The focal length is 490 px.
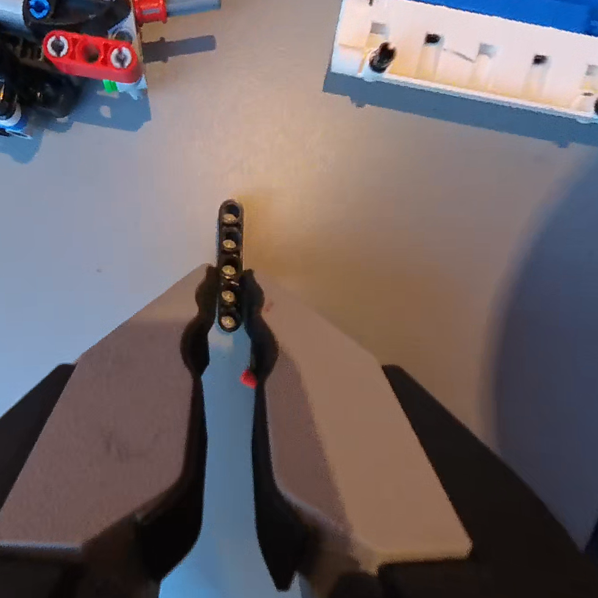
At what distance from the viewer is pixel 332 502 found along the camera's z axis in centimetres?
7.0

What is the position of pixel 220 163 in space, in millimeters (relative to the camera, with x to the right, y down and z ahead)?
(-26, -42, 153)

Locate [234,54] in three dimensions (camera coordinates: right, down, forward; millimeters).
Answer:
(-21, -74, 152)

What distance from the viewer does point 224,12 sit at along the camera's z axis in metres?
0.151

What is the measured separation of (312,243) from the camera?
0.159m

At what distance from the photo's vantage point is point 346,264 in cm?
16.1

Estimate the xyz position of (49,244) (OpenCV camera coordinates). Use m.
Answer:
(-0.079, -0.017, 0.146)

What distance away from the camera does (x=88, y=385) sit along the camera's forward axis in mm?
85

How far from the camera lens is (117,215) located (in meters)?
0.149

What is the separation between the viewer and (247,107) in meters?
0.153

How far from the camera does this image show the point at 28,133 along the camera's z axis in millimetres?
135

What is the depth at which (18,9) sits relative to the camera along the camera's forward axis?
4.56 inches
